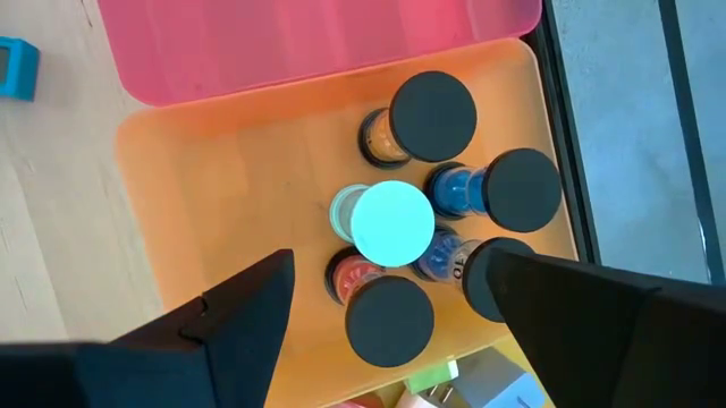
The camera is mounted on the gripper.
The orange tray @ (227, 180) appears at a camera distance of 265 millimetres.
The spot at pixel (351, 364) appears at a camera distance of 253 millimetres.
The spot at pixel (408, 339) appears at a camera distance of 190 millimetres.
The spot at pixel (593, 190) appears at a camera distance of 1316 millimetres.
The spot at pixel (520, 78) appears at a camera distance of 254 millimetres.
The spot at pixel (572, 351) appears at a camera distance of 72 millimetres.
